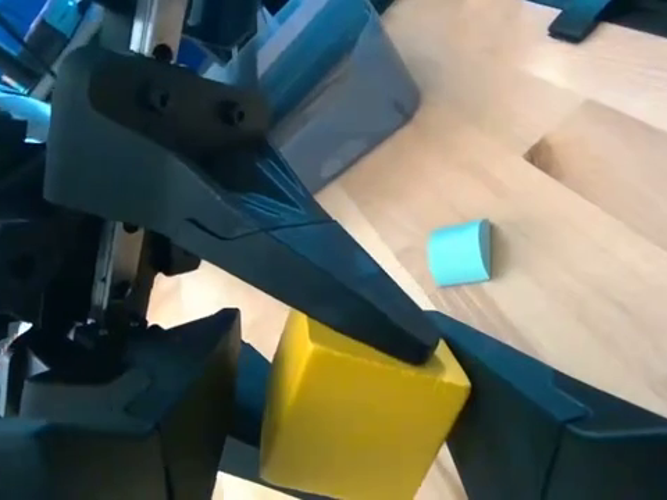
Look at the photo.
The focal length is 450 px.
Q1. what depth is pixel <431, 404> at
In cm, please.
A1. Around 7.3 cm.

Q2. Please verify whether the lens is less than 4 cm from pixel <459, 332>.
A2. no

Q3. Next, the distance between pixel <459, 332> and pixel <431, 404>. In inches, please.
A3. ~0.9 in

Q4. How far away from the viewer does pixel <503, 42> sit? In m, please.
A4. About 0.323 m from the camera.

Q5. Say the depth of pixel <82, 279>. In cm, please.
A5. 11.3 cm.

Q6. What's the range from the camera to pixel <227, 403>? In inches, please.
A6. Pixel <227, 403> sits about 3.3 in away.

